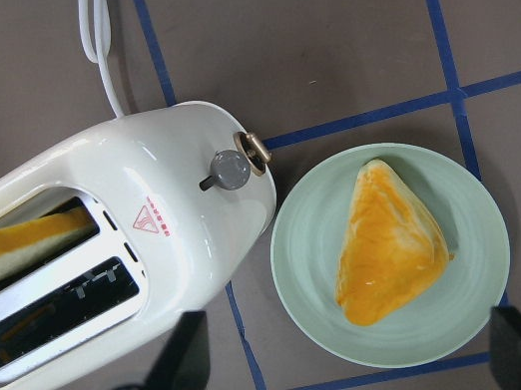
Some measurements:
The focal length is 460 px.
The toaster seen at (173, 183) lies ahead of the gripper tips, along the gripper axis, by 0.100 meters.
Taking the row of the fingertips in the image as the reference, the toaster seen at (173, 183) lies above it.
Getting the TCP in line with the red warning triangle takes 0.105 meters left and 0.007 meters up.
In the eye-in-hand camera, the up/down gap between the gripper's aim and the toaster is 0.029 meters up.
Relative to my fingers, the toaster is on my left.
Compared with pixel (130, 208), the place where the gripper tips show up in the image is lower.
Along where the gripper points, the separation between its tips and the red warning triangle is 0.098 meters.
